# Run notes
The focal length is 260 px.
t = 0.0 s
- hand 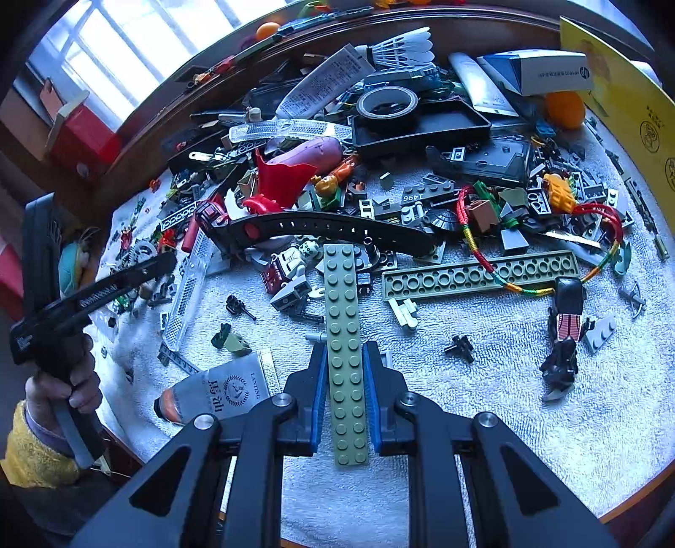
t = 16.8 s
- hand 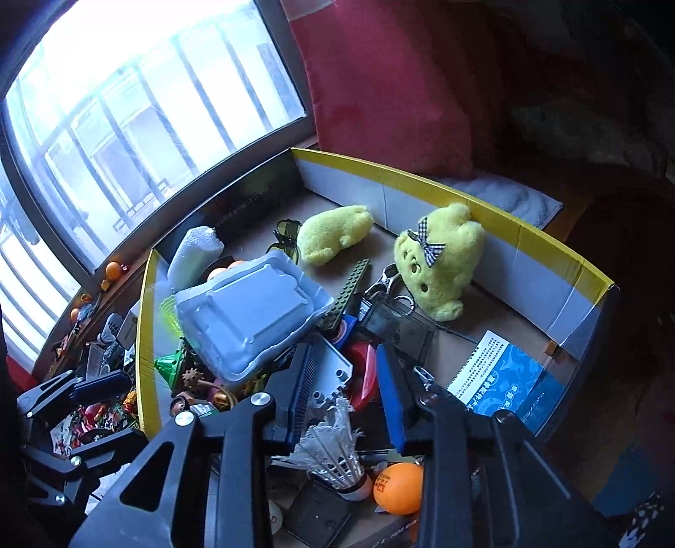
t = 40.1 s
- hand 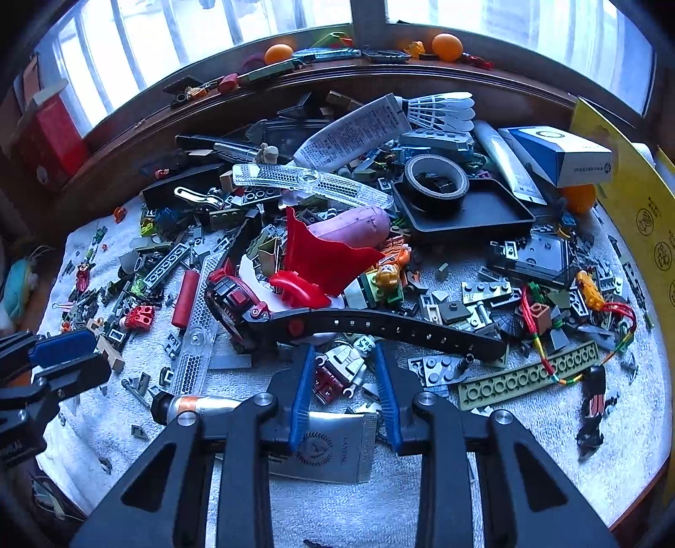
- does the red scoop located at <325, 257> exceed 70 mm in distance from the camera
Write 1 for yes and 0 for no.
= 1
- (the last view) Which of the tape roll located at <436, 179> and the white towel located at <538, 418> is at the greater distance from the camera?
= tape roll
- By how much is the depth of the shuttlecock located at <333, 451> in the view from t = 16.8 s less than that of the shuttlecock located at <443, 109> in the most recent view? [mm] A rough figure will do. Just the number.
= 54
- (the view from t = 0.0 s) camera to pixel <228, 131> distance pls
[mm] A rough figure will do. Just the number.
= 210
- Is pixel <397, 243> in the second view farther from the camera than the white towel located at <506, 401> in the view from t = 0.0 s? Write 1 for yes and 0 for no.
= 1
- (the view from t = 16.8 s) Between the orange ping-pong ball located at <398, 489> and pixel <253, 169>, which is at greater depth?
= pixel <253, 169>
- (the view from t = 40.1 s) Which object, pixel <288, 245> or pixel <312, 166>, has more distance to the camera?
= pixel <312, 166>
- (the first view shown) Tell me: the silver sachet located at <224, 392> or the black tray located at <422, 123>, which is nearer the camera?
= silver sachet
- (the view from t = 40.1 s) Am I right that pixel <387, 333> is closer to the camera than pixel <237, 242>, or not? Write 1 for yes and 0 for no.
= 1
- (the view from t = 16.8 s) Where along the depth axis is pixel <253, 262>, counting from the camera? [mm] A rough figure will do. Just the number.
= 214
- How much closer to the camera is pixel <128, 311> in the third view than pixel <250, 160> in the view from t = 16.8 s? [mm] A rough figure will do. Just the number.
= 330
